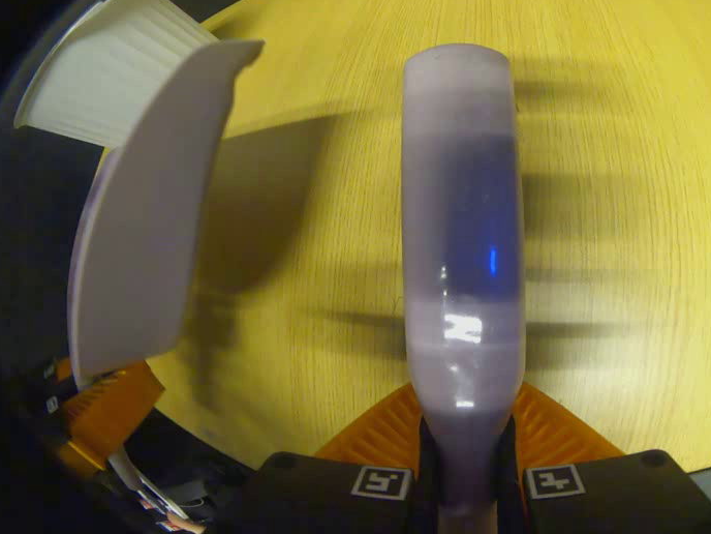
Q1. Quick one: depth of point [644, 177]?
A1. The camera sees point [644, 177] at a depth of 11.9 cm.

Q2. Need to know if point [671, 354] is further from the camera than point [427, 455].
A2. yes

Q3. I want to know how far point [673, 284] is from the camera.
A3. The depth of point [673, 284] is 11.2 cm.

